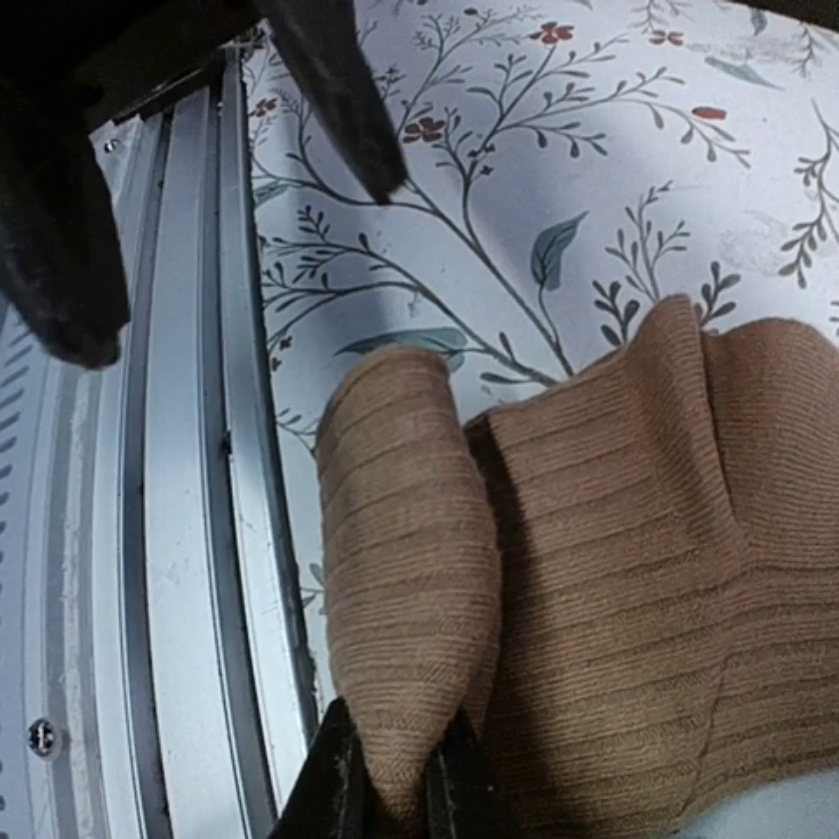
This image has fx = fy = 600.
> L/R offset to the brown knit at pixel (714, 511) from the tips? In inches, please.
2.0 in to the right
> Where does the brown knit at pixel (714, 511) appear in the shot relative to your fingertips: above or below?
above
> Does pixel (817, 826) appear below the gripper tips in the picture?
yes
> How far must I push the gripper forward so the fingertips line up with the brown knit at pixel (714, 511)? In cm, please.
0.9 cm
